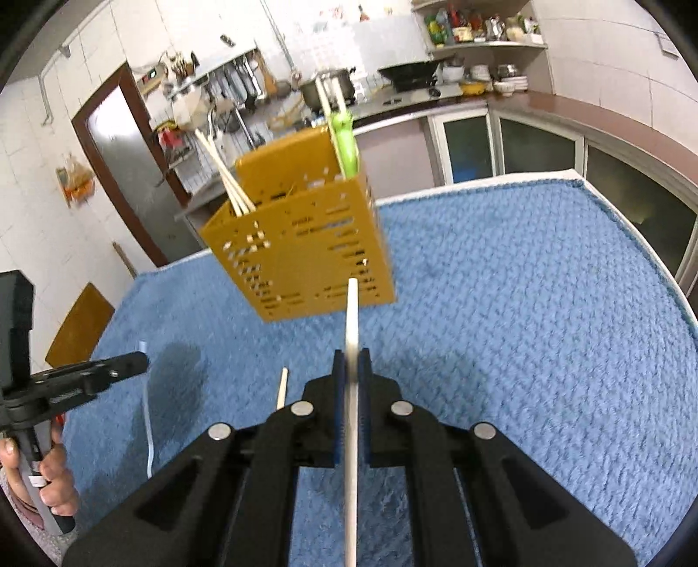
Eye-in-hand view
measured depth of the spot at pixel (432, 179) = 119.3 cm
camera depth of the spot at pixel (564, 288) = 19.7 cm
distance from camera to the spot at pixel (428, 175) = 117.6 cm
